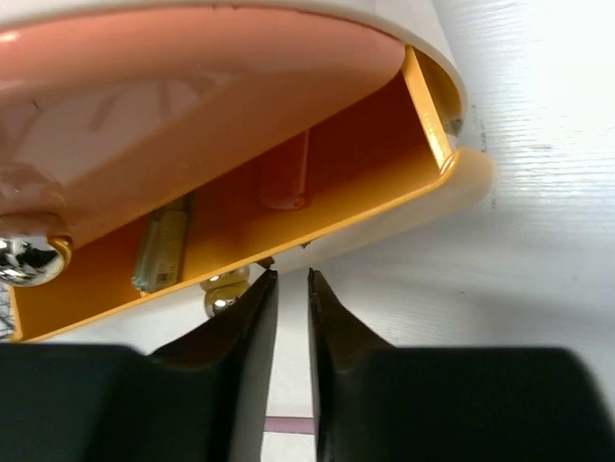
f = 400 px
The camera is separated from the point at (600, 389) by 9 inches.
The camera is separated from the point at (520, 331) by 9 inches.
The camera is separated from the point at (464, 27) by 10 inches.
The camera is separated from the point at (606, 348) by 8 inches.
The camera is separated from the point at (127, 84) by 3 inches.
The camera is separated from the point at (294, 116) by 4 inches.
